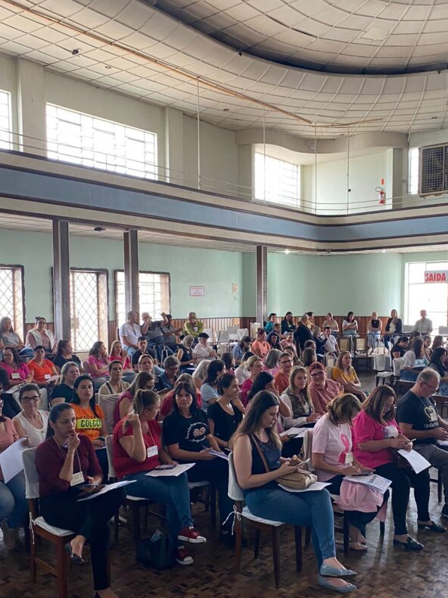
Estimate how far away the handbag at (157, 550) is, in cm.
394.9
